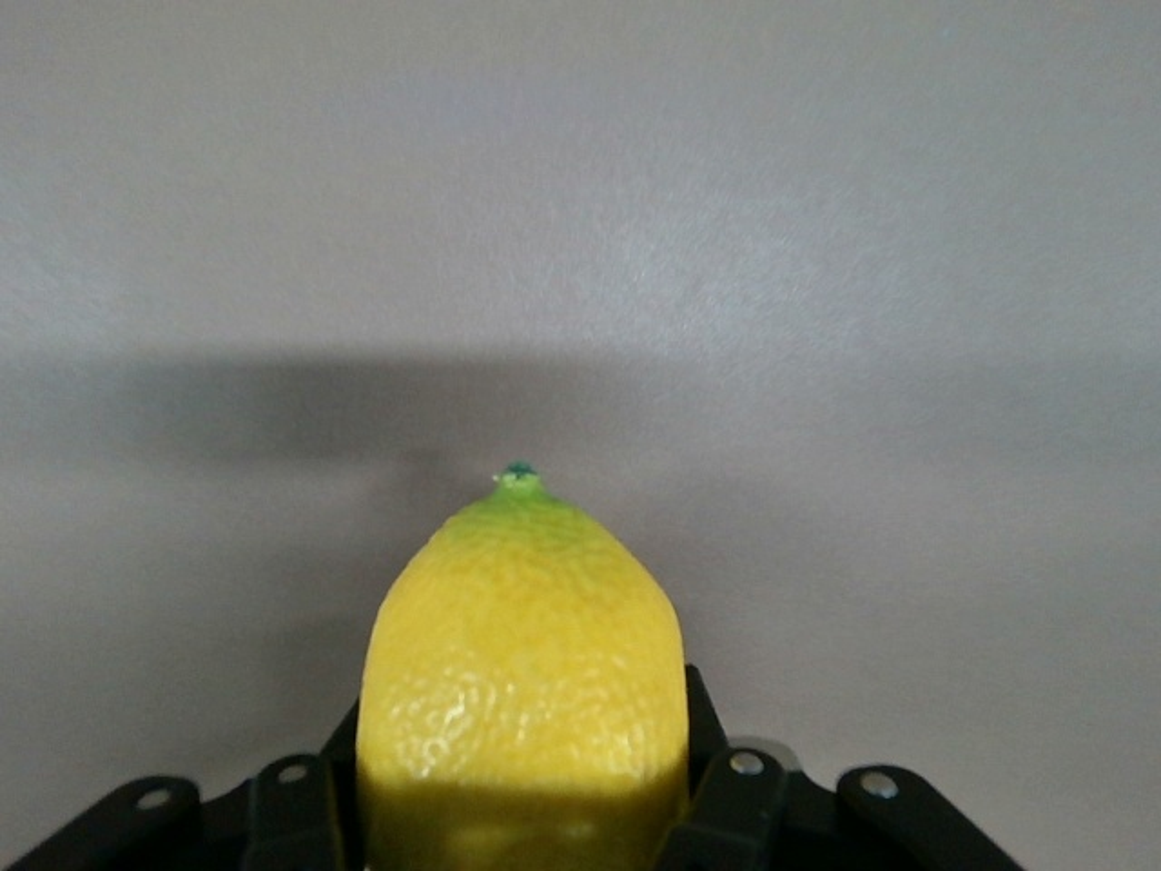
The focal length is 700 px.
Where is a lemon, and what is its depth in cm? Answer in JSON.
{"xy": [521, 744], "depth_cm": 9.9}
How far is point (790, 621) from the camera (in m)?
0.194
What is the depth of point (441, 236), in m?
0.178
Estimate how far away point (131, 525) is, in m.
0.183
